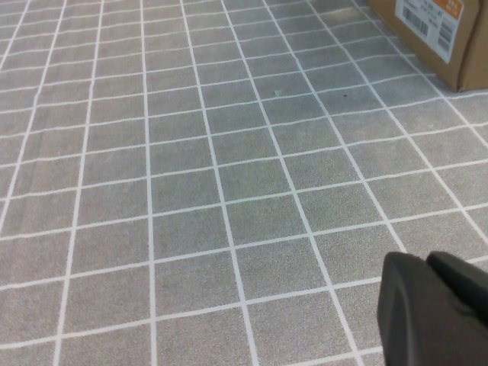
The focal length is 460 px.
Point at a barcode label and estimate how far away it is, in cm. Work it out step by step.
Pixel: (446, 30)
Edge pixels: (443, 49), (448, 22)
Apparent size = sqrt((448 - 443)^2 + (49 - 22)^2) = 27 px
True size: about 2.1 cm
Distance from the camera = focal length * true size / apparent size = 460 * 2.1 / 27 = 35.8 cm
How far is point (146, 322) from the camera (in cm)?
25.8
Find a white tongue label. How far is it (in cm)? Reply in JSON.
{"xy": [432, 19], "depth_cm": 40.0}
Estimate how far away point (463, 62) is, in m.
0.364
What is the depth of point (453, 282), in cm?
9.2
